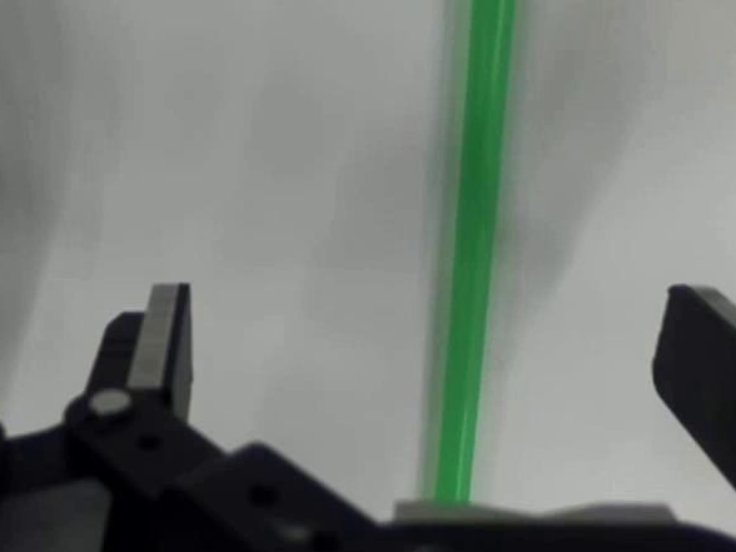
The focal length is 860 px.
Of the two, the surface at (x=406, y=376) and the straw at (x=490, y=48), the farther is the surface at (x=406, y=376).
Of the two, the surface at (x=521, y=408) and the surface at (x=715, y=132), the farther is the surface at (x=521, y=408).
Looking through the camera, the surface at (x=654, y=250) is about 18.2 cm away.
Looking through the camera, the surface at (x=644, y=180) is about 17.5 cm away.
The surface at (x=661, y=208) is at a depth of 17.8 cm.
The surface at (x=654, y=250) and the surface at (x=715, y=132) are 2.6 cm apart.
Measured from the camera, the surface at (x=595, y=287) is 18.5 cm away.
